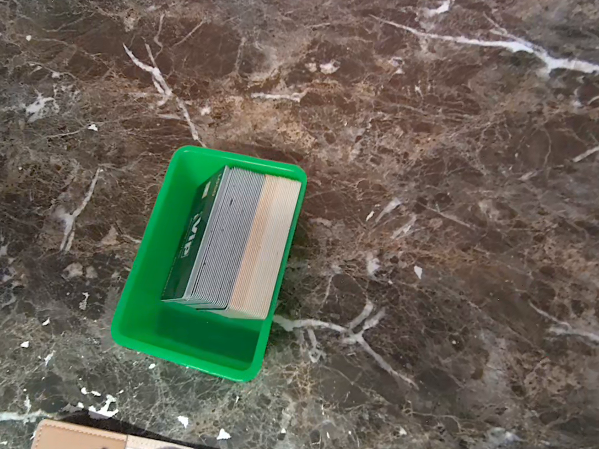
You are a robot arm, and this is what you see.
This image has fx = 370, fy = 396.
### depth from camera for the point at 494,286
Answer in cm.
25.1 centimetres

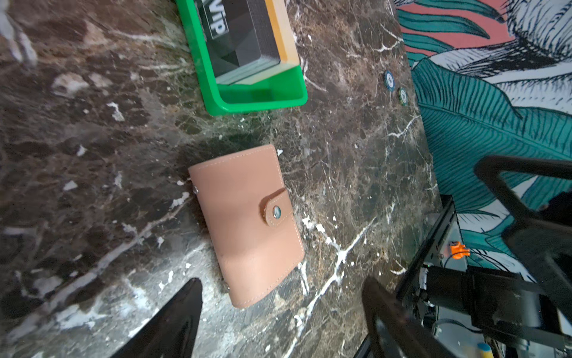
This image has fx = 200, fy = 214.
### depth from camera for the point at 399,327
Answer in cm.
6.6 centimetres

